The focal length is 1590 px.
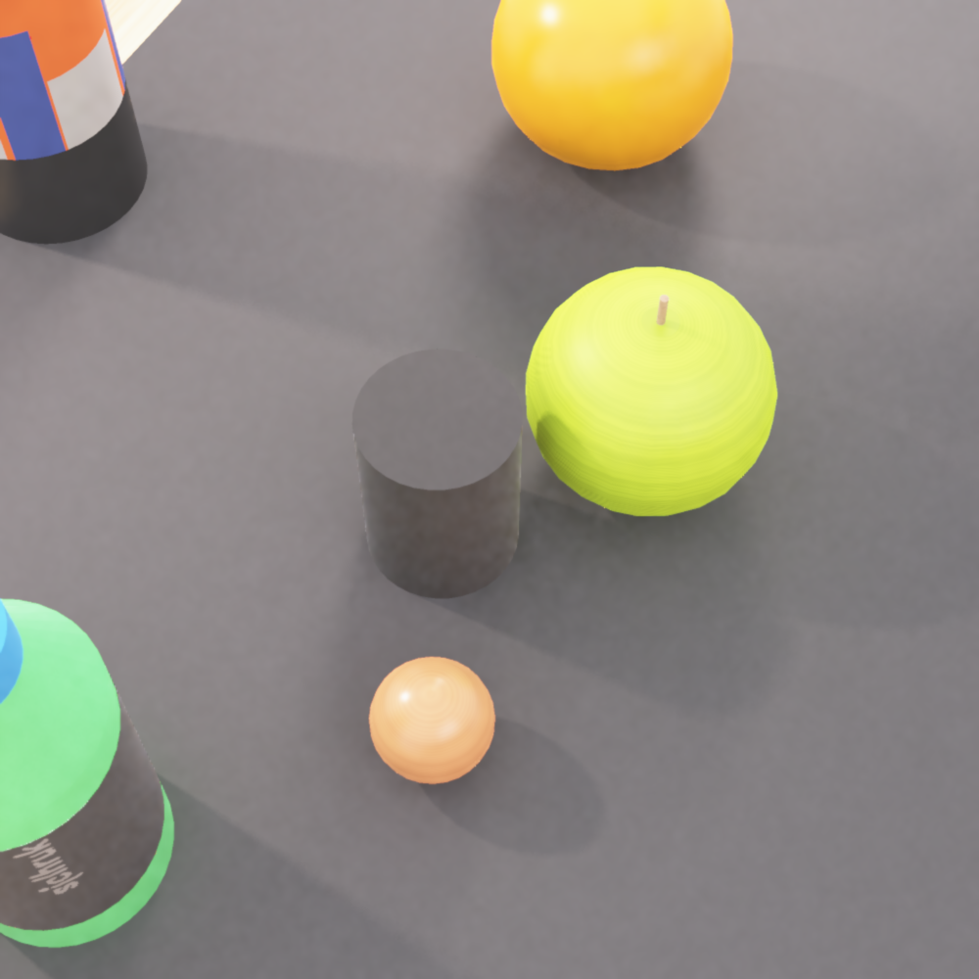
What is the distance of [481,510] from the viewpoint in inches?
16.65

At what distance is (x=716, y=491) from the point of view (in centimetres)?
44.4

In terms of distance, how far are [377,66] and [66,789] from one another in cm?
32.2

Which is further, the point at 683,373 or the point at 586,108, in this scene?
the point at 586,108

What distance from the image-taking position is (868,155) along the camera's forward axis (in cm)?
55.0

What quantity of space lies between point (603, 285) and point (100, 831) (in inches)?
7.79

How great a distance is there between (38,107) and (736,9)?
0.260 m

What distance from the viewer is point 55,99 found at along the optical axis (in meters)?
0.479

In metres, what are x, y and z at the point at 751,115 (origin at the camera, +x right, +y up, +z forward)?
(0.092, 0.132, 0.560)

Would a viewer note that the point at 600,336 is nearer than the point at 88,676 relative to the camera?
No

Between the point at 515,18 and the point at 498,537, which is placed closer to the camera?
the point at 498,537

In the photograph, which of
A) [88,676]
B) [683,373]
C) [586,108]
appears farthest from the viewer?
[586,108]

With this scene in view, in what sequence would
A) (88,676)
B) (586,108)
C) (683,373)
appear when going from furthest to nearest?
(586,108)
(683,373)
(88,676)

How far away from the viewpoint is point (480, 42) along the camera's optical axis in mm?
579

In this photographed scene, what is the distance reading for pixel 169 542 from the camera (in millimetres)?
468

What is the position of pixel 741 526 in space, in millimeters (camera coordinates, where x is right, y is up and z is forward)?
(75, -11, 472)

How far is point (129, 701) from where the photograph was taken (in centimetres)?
44.2

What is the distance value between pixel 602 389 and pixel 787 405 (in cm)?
9.3

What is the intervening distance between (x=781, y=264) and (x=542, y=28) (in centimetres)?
11.0

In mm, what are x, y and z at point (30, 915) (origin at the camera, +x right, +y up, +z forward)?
(-110, -103, 382)

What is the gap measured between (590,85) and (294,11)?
0.149m

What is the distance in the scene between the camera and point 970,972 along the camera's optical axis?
1.322 feet

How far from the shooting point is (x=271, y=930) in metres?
0.408
